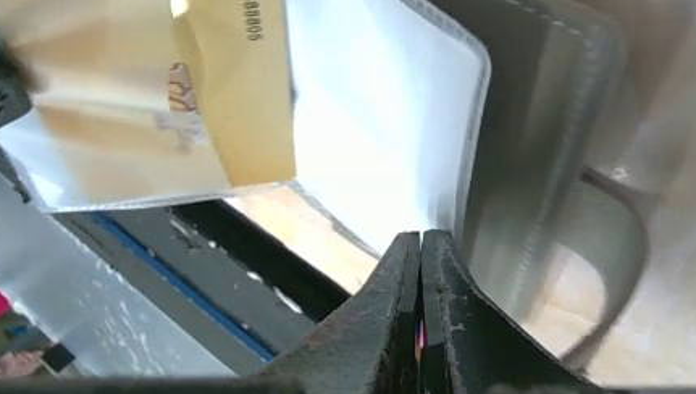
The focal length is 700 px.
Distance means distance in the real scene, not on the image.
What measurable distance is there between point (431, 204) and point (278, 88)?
4.4cm

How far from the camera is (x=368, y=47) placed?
0.13m

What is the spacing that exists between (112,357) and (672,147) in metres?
0.61

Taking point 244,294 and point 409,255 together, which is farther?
point 244,294

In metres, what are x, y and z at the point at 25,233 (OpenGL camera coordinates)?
(-0.233, -0.025, -0.545)

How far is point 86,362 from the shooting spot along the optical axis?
770 mm

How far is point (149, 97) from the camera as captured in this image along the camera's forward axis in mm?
154

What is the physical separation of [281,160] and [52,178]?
5.2 centimetres

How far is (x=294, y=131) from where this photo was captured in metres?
0.17

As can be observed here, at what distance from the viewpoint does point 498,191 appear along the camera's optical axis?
0.460ft

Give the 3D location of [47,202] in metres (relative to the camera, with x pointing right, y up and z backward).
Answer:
(-0.071, -0.001, -0.179)

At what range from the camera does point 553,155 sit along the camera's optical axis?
12.6 centimetres

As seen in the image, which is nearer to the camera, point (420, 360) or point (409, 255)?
point (420, 360)

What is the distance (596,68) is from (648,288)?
2.10 inches

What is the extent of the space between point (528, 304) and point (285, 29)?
0.09 m

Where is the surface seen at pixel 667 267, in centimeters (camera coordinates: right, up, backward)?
(6.2, -1.4, -13.0)

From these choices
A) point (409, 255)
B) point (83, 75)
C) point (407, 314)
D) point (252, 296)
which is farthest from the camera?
point (252, 296)

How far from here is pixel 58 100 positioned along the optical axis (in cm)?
15.2

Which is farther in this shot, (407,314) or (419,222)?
(419,222)

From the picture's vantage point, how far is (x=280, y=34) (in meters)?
0.15

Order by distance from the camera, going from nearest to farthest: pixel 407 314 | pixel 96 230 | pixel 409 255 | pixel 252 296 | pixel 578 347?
pixel 407 314 → pixel 409 255 → pixel 578 347 → pixel 252 296 → pixel 96 230

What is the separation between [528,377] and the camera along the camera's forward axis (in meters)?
0.07
